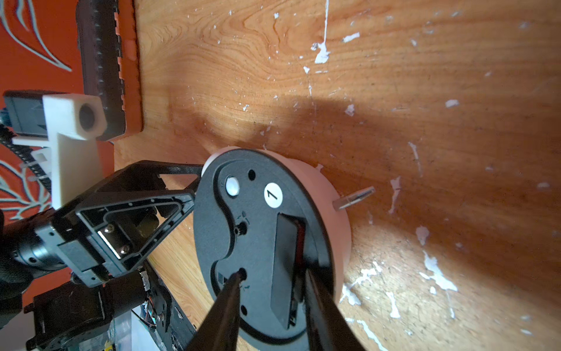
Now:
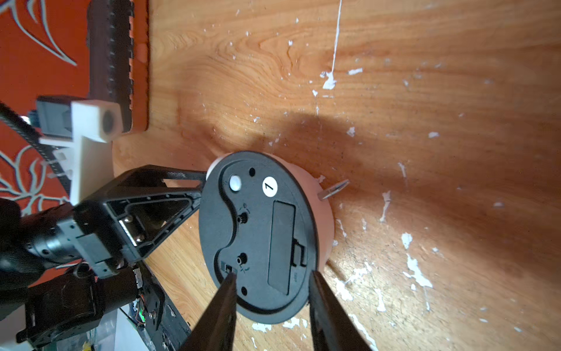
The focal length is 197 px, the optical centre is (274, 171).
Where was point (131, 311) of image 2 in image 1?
[142, 312]
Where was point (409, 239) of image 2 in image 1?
[425, 234]
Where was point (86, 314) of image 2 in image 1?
[95, 319]
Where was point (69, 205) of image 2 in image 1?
[53, 210]
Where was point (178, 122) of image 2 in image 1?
[170, 119]
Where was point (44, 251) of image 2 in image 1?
[31, 259]
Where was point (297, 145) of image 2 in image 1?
[290, 132]
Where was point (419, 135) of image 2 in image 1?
[433, 106]
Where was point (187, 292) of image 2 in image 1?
[191, 294]
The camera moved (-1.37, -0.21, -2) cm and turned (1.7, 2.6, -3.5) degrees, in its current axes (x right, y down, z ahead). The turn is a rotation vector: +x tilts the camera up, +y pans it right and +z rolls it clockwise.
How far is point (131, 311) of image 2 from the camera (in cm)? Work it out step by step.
Same point in image 1: (142, 312)
Lens distortion: small, but non-square pixels can throw off triangulation
Depth ≈ 42.2 cm
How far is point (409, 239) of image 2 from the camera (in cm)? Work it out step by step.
Same point in image 1: (425, 234)
Lens distortion: small
With the camera's turn undone = (425, 234) rotated by (-1.7, -2.6, 3.5) degrees = (409, 247)
Shift in y = 247 - 239 = 8 px, too small to triangulate
Depth ≈ 13.2 cm
